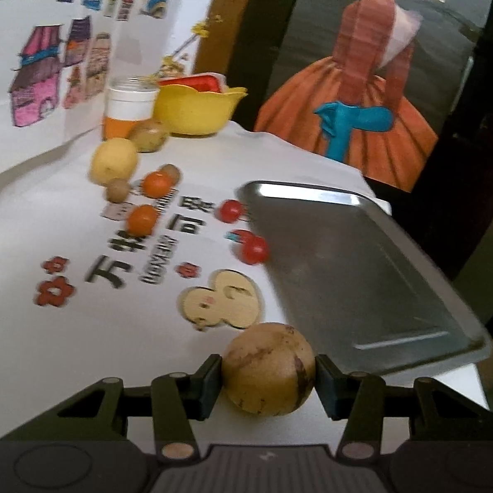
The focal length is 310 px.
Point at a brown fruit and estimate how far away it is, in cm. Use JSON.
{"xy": [269, 371], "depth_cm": 12.6}
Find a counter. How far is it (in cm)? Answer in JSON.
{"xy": [16, 332], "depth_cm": 14.4}
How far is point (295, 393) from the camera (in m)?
0.128
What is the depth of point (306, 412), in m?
0.171
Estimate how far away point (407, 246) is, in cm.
36.0
